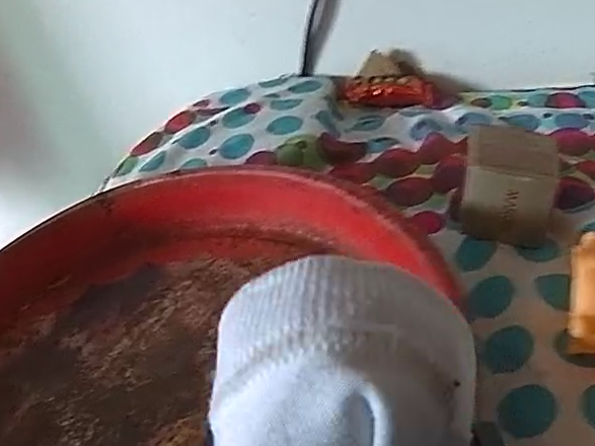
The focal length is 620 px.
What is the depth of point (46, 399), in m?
0.306
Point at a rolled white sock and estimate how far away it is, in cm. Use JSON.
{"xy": [344, 398], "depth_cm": 8.9}
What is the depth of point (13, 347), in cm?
34.3
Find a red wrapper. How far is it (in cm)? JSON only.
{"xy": [384, 90], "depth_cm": 45.5}
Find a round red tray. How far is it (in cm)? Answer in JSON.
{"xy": [39, 431], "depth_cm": 28.9}
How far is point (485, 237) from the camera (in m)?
0.319
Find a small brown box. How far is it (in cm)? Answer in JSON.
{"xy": [505, 201], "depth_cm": 29.9}
